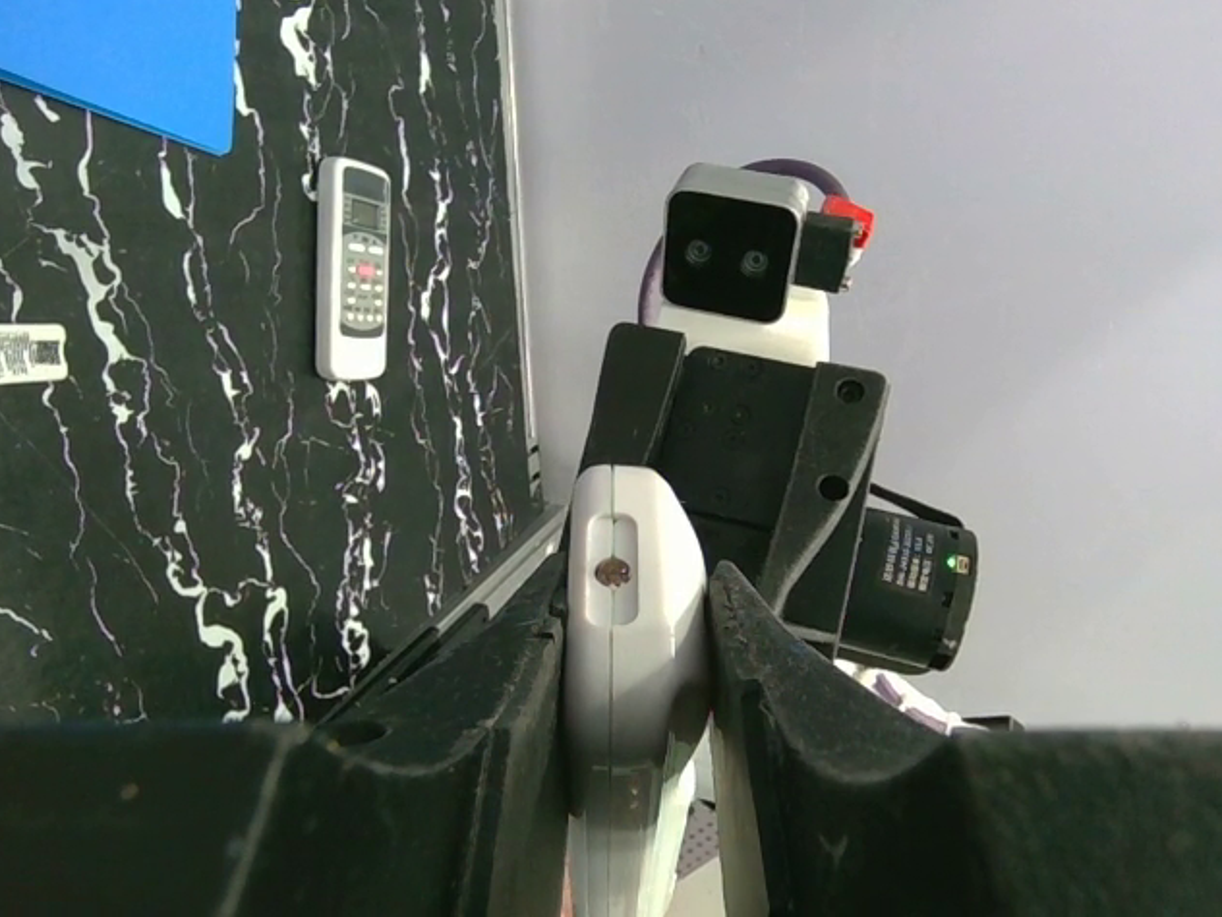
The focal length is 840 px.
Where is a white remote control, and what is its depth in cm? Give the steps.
Location: (352, 186)
Opposite edges: (352, 380), (354, 161)
Span in the image = √((354 - 352)² + (380 - 161)²) = 219 px
Real span ≈ 13.3 cm
Depth = focal length · real span / span in the image = 840 · 13.3 / 219 = 51.0 cm
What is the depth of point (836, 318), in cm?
72.9
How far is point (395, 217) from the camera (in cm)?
57.5
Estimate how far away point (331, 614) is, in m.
0.555
